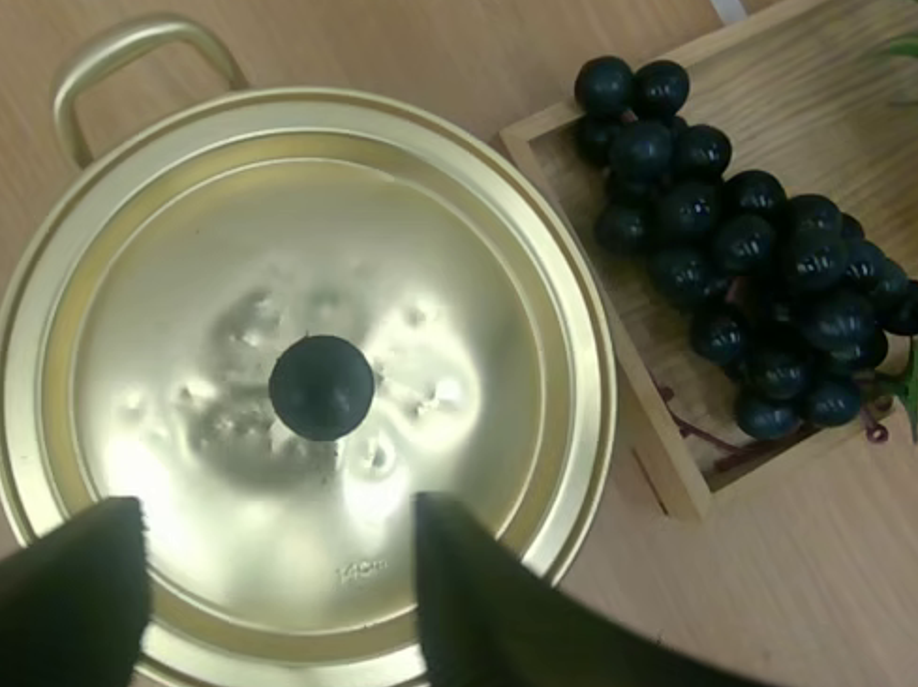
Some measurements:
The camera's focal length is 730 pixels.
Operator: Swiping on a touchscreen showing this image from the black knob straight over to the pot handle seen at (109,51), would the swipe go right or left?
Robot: left
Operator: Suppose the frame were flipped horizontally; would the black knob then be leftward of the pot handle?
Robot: yes
